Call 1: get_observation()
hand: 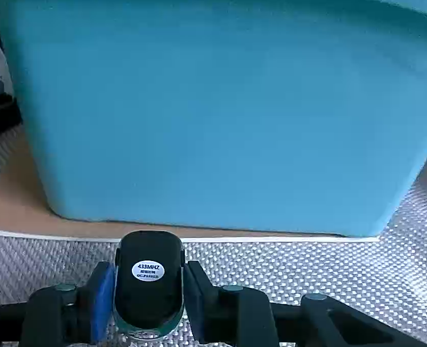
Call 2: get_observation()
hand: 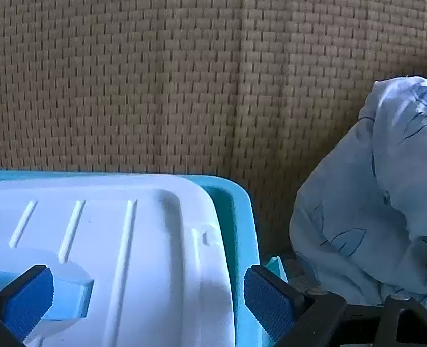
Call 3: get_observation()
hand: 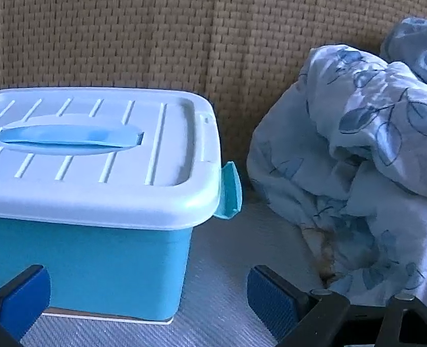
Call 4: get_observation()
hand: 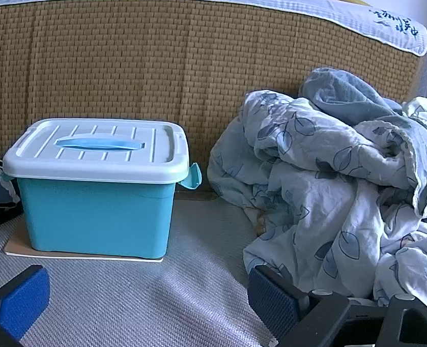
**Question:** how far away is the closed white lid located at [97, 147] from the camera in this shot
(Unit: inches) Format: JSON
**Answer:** {"result_in": 21.0}

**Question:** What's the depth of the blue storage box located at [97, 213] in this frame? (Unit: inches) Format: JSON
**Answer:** {"result_in": 20.1}

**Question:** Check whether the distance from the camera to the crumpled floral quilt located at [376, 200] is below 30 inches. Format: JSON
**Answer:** {"result": true}

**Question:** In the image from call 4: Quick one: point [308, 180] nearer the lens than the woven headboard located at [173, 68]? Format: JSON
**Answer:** {"result": true}

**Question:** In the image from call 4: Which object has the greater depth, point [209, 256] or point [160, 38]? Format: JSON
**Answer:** {"result": "point [160, 38]"}

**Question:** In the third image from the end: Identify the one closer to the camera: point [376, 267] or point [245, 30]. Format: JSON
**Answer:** {"result": "point [376, 267]"}

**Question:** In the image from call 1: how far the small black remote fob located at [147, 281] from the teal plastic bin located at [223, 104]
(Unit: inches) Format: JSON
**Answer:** {"result_in": 3.0}

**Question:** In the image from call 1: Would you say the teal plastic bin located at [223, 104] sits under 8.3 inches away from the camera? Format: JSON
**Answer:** {"result": true}

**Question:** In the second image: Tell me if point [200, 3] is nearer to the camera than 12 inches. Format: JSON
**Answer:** {"result": false}

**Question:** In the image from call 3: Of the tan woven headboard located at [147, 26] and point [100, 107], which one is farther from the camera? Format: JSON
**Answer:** {"result": "tan woven headboard located at [147, 26]"}

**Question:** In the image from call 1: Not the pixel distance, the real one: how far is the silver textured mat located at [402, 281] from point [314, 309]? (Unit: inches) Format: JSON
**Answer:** {"result_in": 5.7}

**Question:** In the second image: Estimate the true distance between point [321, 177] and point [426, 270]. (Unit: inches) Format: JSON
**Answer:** {"result_in": 5.3}

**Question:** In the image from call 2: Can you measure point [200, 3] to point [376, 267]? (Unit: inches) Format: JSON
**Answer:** {"result_in": 12.4}

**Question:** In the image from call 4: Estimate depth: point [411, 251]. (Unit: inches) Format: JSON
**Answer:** {"result_in": 15.1}

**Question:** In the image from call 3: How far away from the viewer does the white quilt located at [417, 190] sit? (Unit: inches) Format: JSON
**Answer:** {"result_in": 11.0}

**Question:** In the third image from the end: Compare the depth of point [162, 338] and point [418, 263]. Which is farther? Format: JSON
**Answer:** {"result": "point [418, 263]"}

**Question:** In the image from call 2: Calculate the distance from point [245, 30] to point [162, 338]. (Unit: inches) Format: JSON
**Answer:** {"result_in": 13.7}

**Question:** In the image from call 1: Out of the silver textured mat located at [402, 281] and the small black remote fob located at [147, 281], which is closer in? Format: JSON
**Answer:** {"result": "small black remote fob"}

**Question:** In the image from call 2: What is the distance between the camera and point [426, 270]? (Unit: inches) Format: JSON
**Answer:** {"result_in": 10.0}

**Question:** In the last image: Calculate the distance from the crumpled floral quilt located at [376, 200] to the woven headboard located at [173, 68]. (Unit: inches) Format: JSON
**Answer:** {"result_in": 19.4}

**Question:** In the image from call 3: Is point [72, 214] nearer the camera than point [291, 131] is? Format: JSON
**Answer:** {"result": true}

